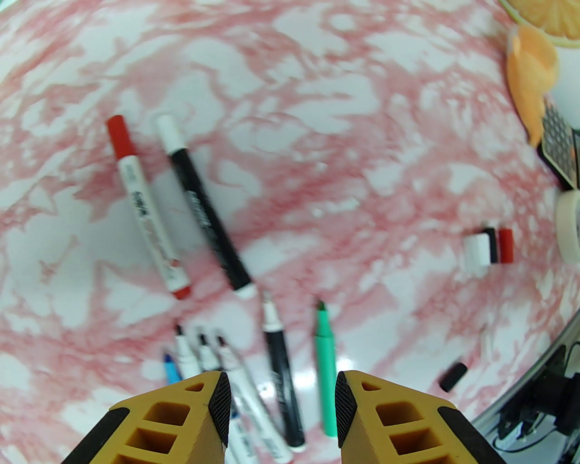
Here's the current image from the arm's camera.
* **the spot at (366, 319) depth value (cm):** 23.2
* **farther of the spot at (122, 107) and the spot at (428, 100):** spot at (428, 100)
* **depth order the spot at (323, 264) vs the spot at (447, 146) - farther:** spot at (447, 146)
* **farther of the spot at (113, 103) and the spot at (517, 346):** spot at (517, 346)
